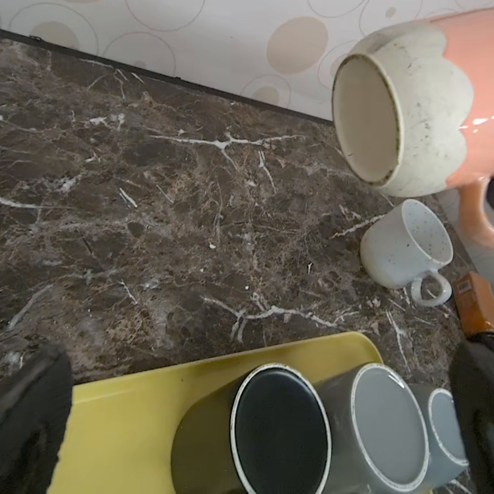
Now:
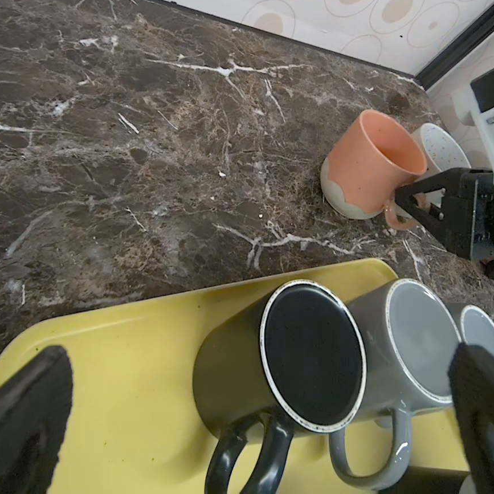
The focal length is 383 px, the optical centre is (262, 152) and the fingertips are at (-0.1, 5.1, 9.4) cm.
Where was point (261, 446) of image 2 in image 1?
out of view
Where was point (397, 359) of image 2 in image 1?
[360, 446]
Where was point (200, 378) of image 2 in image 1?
[177, 456]
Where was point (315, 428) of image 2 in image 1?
out of view
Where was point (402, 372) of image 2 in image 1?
[364, 459]
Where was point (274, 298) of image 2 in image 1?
[246, 383]
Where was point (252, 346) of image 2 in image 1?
[224, 429]
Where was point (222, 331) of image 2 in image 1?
[200, 409]
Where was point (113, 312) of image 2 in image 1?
[102, 385]
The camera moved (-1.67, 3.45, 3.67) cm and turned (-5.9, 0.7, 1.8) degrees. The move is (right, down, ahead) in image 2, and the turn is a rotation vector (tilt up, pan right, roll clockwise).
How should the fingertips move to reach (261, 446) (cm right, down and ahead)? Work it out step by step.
Match in image 1: out of view, so can't triangulate
Estimated depth ≈ 20.6 cm
Right of the camera ≈ -0.1 cm
Down from the camera ≈ 14.8 cm
From the fingertips = (right, down, depth) - fingertips = (-0.1, 14.8, 20.6) - (-0.1, 5.1, 9.4) = (0.0, 9.7, 11.2) cm
Between the fingers? no
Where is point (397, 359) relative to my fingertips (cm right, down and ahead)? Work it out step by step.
Match in image 1: (360, 446)
Lens distortion: small
With the camera's turn undone = (360, 446) rotated by (5.9, -0.7, -1.8) degrees = (356, 384)
Shift in x = 356 - 397 = -41 px
Pixels from centre = 356 - 262 = 94 px
Depth = (focal length × move right - pixels from centre × move ahead) / shift = (383 × (-1.67) - 94 × 3.67) / (-41) = (-639.61 - 344.98) / (-41) = -984.59 / (-41) = 24.0 cm
Right of the camera ≈ 8.5 cm
Down from the camera ≈ 12.1 cm
From the fingertips = (right, down, depth) - fingertips = (8.5, 12.1, 24.0) - (-0.1, 5.1, 9.4) = (8.6, 7.0, 14.6) cm
Between the fingers? no
